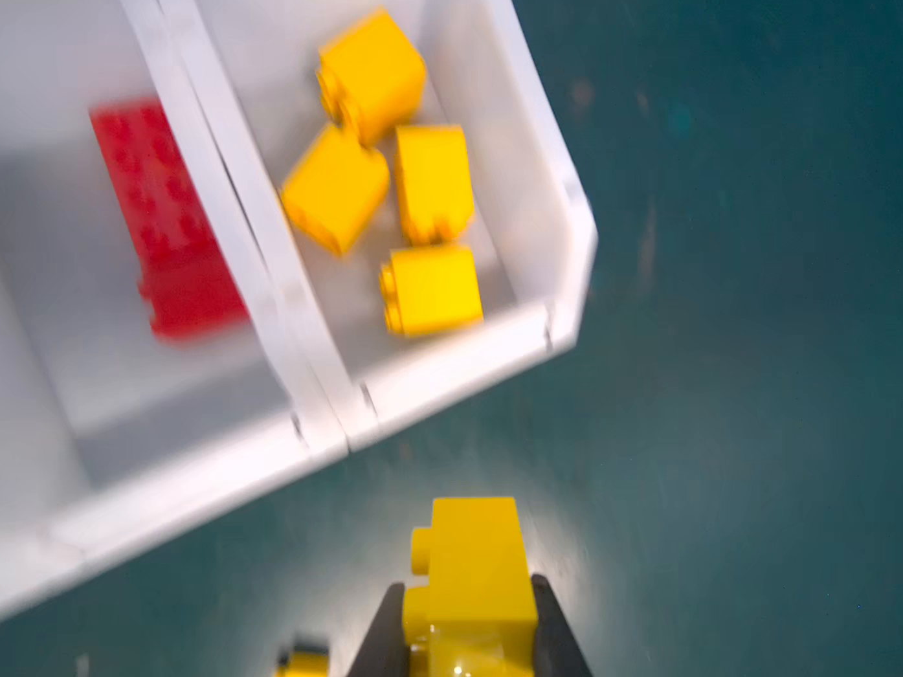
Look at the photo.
Judging by the image, which way, down or up, should the yellow brick near column 335, row 189 go to reach the yellow lego near column 369, row 73? Answer in JSON. -> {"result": "up"}
Quick check: is the yellow lego near column 369, row 73 more than 1 inch wide? Answer in JSON. -> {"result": true}
